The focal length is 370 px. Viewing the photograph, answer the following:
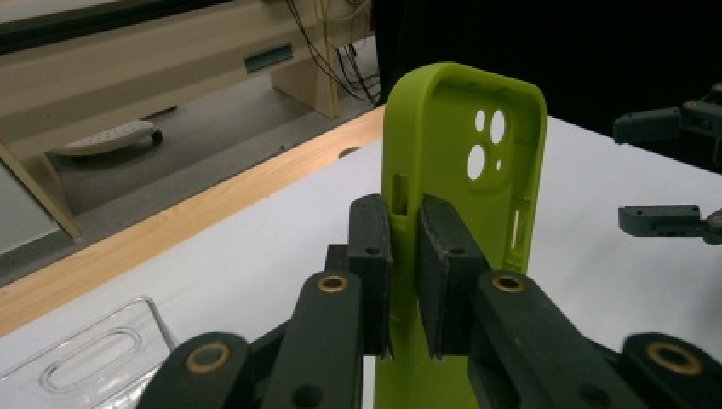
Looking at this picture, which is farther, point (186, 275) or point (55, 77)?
point (55, 77)

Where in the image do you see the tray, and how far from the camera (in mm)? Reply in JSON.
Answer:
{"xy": [92, 362], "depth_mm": 301}

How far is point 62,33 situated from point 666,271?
1119 mm

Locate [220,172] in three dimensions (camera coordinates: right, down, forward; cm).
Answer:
(-59.3, -13.2, 154.8)

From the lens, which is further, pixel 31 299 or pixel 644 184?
pixel 644 184

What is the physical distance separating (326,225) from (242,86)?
6.523 feet

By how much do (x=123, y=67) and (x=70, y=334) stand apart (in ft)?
3.71

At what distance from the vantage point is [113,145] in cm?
159.2

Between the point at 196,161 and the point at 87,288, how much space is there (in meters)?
1.34

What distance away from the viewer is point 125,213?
1390 millimetres

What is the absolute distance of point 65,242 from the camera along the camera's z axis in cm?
126.3

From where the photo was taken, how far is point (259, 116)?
1.87 m

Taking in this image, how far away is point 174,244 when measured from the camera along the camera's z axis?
424 mm

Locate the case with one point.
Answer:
(464, 162)

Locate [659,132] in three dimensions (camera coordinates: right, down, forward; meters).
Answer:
(0.224, -0.054, 0.276)

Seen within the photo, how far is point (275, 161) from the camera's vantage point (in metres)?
0.54

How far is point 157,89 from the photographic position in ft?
4.17

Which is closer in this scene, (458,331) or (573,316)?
(458,331)

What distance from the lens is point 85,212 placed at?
4.621 ft
